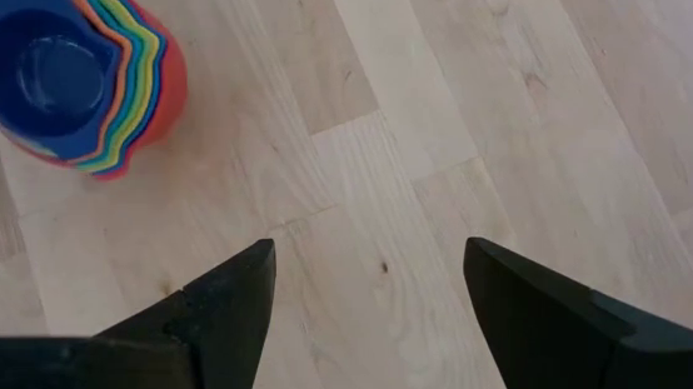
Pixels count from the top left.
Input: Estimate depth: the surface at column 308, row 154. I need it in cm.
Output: 25.4 cm
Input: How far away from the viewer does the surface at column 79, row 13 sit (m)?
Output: 0.160 m
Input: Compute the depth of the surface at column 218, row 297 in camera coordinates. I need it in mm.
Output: 71 mm
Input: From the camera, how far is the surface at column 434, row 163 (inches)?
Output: 10.1 in
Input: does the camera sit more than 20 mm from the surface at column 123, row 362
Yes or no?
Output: yes
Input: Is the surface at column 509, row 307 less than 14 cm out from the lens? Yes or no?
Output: yes
